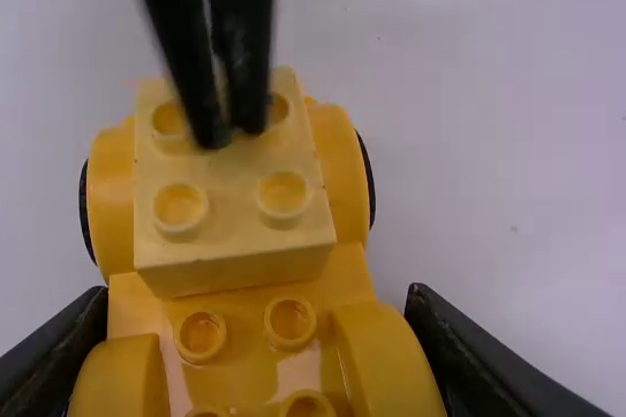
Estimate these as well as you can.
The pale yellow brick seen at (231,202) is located 1.3 inches from the end effector's fingertips.
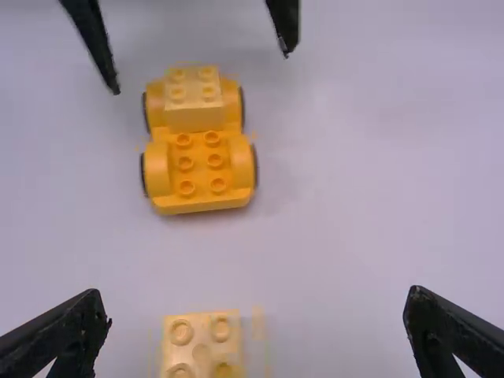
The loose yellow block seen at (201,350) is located 1.7 inches from the end effector's fingertips.
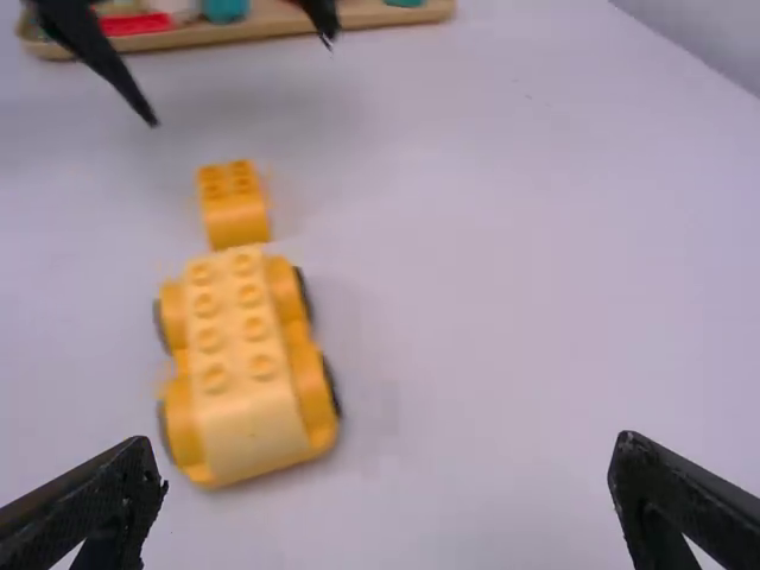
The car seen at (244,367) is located 3.1 inches from the end effector's fingertips.
